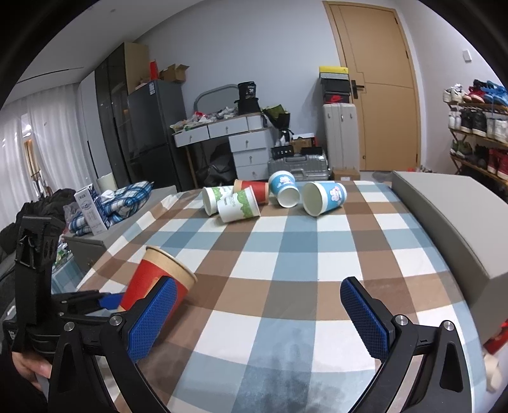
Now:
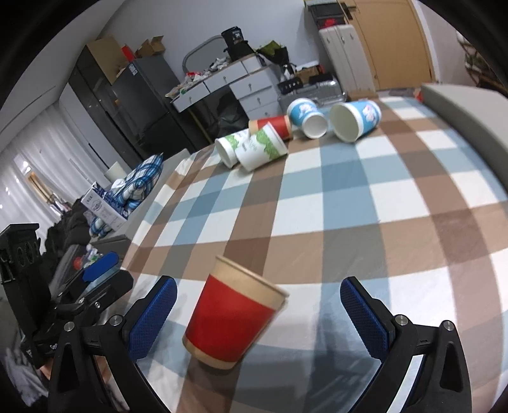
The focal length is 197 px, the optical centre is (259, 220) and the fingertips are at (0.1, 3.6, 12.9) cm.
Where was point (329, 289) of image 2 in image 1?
[266, 322]
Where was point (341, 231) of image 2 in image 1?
[285, 283]
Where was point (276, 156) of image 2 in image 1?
[249, 216]
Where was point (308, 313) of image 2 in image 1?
[246, 337]
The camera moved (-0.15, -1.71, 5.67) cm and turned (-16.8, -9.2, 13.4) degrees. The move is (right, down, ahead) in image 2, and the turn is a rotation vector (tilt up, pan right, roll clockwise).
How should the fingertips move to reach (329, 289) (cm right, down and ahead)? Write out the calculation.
Same point in image 1: (266, 322)
Lens distortion: too large to triangulate
Estimated depth ≈ 15.8 cm
Right of the camera ≈ 6.1 cm
Down from the camera ≈ 6.0 cm
From the fingertips = (right, down, depth) − fingertips = (6.1, 6.0, 15.8) − (0.1, 3.6, 12.9) = (6.0, 2.4, 2.9) cm
Between the fingers? no
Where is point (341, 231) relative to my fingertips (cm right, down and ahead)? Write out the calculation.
Same point in image 1: (285, 283)
Lens distortion: too large to triangulate
Estimated depth ≈ 19.1 cm
Right of the camera ≈ 8.5 cm
Down from the camera ≈ 1.1 cm
From the fingertips = (right, down, depth) − fingertips = (8.5, 1.1, 19.1) − (0.1, 3.6, 12.9) = (8.4, -2.5, 6.2) cm
Between the fingers? no
